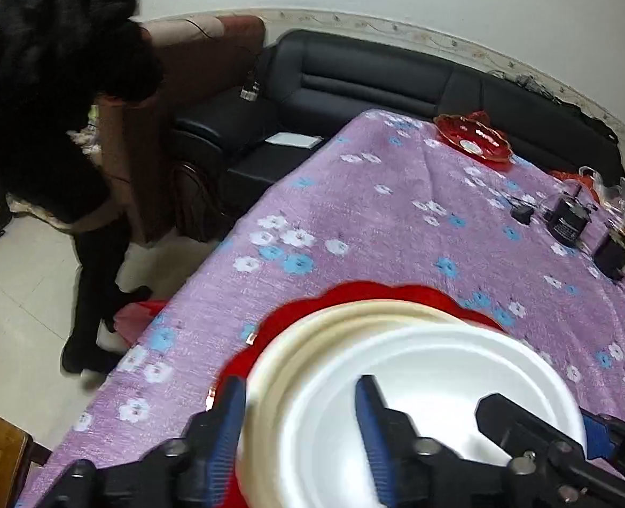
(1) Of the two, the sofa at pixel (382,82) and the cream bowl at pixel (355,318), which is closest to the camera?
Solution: the cream bowl
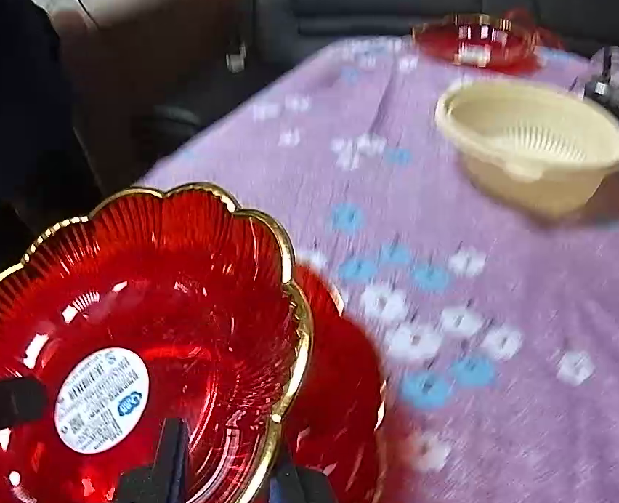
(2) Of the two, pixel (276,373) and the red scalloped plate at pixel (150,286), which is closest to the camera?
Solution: pixel (276,373)
